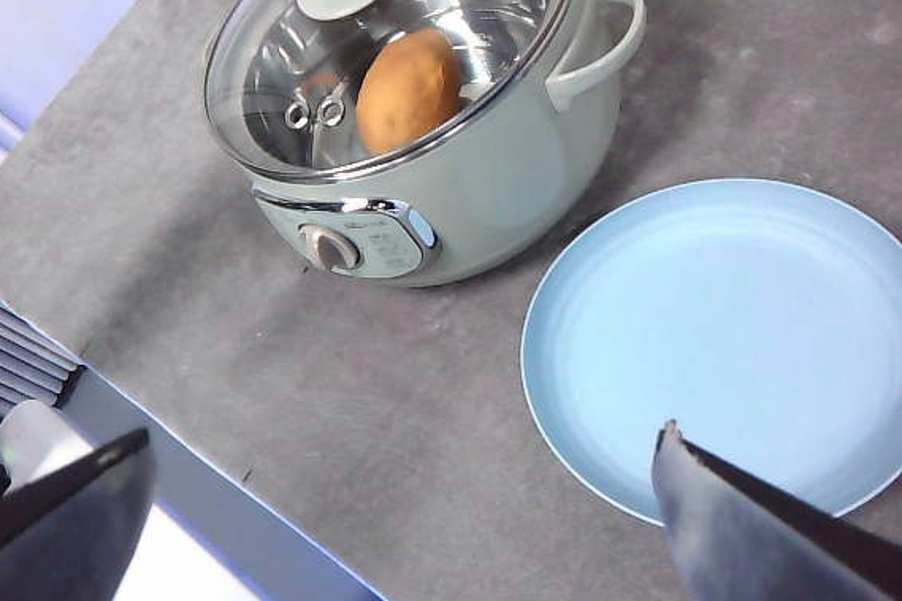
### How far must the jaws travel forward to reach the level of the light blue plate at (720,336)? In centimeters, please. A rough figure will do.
Something like 24 cm.

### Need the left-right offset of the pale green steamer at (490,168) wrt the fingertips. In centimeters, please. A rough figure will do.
Estimate: 5 cm right.

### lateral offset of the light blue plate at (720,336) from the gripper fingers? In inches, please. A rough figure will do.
Roughly 7 in right for the light blue plate at (720,336).

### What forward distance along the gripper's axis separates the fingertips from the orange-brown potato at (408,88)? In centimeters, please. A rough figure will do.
34 cm more.

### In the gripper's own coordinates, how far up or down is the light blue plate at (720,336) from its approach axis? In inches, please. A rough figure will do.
The gripper's vertical error to the light blue plate at (720,336), expressed in its own frame, is 3 in down.

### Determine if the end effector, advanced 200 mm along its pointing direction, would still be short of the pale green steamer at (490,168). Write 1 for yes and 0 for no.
1

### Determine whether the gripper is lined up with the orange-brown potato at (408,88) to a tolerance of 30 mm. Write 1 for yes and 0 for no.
0

